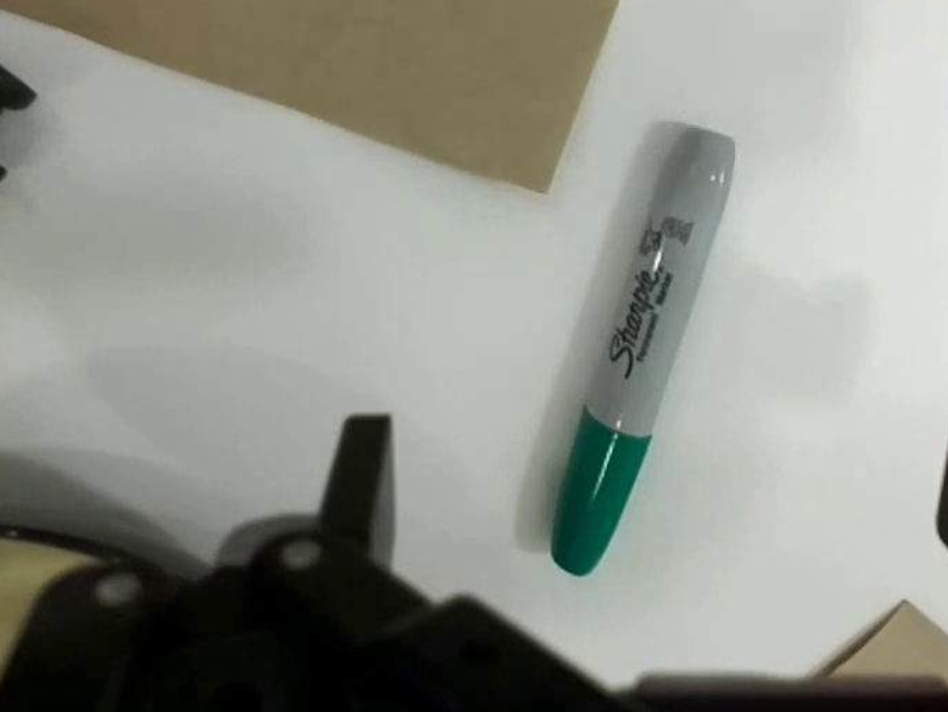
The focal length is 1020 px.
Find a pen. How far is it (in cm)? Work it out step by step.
Pixel: (691, 195)
Edges: (568, 570), (706, 131)
Apparent span = √((706 − 568)² + (570 − 131)²) = 460 px
True span ≈ 13.1 cm
Depth = focal length × true span / apparent span = 1020 × 13.1 / 460 = 29.0 cm
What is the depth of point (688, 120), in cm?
27.5
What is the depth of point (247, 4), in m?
0.261
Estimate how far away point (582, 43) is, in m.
0.267
